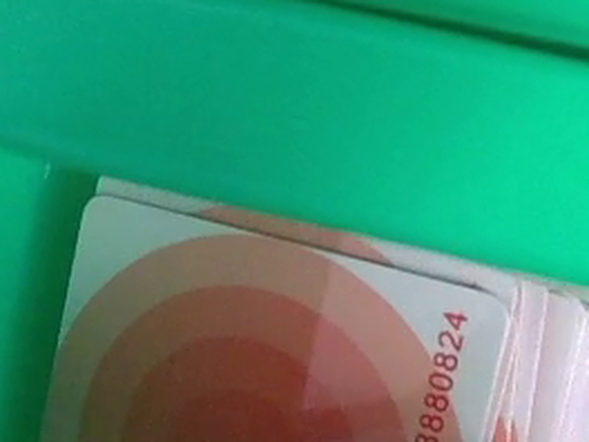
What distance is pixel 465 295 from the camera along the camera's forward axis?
83 mm

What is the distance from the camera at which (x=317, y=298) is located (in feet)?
0.29

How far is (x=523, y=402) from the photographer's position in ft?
0.29

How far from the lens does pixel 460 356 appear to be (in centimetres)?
8.4

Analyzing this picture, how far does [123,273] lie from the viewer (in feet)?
0.31

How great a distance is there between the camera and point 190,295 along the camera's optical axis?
0.306 ft

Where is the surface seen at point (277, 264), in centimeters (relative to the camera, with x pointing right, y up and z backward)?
(-0.2, -0.4, -9.0)

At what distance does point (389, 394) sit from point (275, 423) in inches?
0.49

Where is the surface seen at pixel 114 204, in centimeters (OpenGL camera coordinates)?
(-1.9, 0.2, -9.5)

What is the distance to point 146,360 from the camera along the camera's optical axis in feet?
0.31

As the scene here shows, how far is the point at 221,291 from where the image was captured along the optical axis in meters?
0.09

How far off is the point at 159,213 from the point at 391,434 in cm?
3.3

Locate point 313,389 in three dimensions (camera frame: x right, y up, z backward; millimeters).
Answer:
(2, -17, -89)

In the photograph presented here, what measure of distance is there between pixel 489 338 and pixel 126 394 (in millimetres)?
40

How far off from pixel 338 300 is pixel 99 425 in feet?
0.10

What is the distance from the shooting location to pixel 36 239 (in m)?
0.11
